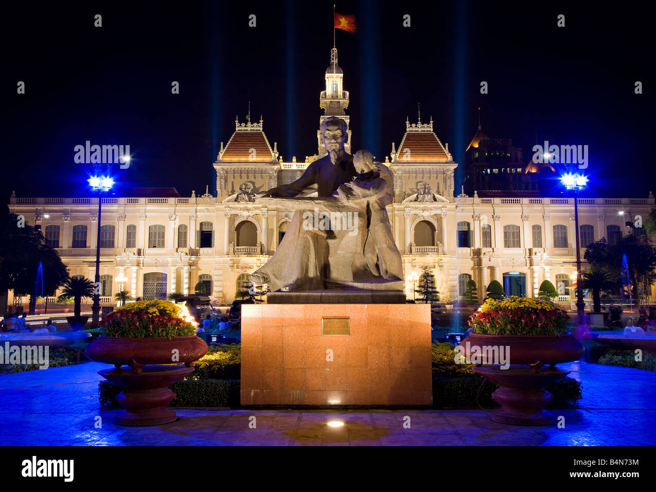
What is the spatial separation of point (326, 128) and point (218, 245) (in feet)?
131

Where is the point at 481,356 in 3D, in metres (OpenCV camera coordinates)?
(1.62, 1.16, 5.31)

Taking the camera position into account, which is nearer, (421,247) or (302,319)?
(302,319)

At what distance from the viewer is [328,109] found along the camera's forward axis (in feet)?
167

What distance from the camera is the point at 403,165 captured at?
45812mm

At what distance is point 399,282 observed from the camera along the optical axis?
615 cm

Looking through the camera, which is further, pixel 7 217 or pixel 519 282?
pixel 519 282

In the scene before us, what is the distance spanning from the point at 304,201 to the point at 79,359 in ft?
28.3

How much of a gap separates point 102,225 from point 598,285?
40.5m

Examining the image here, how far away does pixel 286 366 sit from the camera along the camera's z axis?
5.89 m

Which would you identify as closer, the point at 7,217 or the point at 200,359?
the point at 200,359

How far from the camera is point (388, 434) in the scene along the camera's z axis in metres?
4.75

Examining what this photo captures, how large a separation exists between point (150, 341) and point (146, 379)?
0.39m

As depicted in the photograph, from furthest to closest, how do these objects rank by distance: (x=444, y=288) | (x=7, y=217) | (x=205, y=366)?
(x=444, y=288)
(x=7, y=217)
(x=205, y=366)

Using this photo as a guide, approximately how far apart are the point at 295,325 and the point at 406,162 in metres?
41.6

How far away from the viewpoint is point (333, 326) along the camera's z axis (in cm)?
596

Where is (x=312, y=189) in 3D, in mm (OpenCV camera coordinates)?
(-224, -793, 7103)

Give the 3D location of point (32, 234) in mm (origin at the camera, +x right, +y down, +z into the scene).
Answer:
(-19719, -741, 33811)

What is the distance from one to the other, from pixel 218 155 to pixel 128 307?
1660 inches

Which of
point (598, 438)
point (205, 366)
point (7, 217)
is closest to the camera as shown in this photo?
point (598, 438)

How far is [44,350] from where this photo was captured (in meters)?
12.3

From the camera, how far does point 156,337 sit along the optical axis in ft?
17.6
